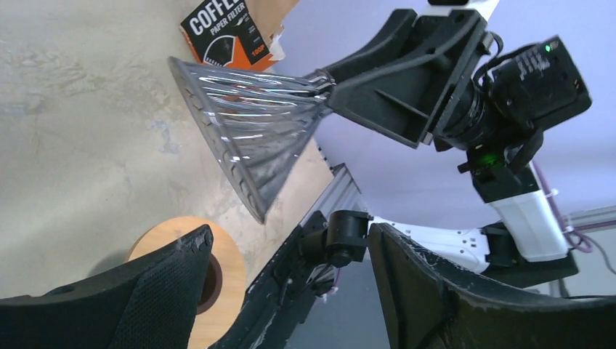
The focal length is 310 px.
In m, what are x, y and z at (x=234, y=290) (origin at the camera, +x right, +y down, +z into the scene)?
(-0.079, 0.114, 0.314)

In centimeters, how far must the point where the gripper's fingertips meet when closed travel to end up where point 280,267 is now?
43.0

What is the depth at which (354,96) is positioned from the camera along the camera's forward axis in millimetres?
202

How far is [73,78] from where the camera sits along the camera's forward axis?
0.393 m

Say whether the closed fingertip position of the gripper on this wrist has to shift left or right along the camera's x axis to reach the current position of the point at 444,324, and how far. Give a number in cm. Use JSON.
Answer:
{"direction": "right", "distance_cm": 4.2}

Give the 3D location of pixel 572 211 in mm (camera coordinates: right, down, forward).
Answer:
(553, 73, 657)

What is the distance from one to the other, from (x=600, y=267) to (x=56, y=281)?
87.6 cm

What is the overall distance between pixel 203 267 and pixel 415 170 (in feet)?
2.296

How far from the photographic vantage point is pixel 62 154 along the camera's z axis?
358mm

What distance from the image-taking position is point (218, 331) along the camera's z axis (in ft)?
0.941

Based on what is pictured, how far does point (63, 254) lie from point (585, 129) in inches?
32.78

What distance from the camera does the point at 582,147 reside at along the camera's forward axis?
592 millimetres

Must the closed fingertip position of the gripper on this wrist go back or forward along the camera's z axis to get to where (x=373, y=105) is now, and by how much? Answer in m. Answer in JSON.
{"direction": "forward", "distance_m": 0.063}

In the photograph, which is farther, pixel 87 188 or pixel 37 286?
pixel 87 188

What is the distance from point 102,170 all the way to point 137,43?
22.1cm

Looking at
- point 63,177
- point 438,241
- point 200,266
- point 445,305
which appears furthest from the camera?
point 438,241

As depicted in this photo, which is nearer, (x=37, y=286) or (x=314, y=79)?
(x=314, y=79)

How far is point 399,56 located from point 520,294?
0.225 meters

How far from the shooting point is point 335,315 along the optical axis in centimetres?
62.8

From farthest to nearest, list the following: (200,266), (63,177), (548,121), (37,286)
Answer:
(63,177)
(37,286)
(548,121)
(200,266)

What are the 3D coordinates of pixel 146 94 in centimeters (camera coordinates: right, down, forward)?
(-24.9, -12.5, 46.5)

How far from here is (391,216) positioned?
86.4cm

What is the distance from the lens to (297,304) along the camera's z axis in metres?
0.555

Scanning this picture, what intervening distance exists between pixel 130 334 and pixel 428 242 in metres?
0.483

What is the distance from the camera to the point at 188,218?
0.300 meters

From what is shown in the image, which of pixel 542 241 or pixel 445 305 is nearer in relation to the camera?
pixel 445 305

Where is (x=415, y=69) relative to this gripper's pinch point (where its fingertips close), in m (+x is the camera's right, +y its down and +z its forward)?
(0.079, -0.100, 0.067)
